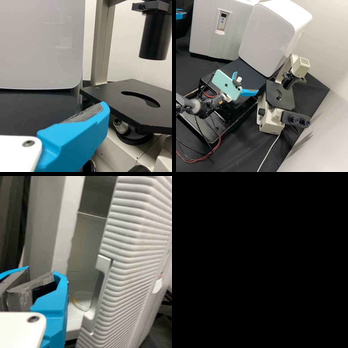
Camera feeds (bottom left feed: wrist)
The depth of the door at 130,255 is 18cm.
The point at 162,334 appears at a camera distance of 55cm.
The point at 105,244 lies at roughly 19cm from the camera.
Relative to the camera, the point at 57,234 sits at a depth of 27cm.
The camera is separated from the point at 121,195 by 17cm.
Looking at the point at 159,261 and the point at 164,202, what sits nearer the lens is the point at 164,202.
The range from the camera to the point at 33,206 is 44cm.
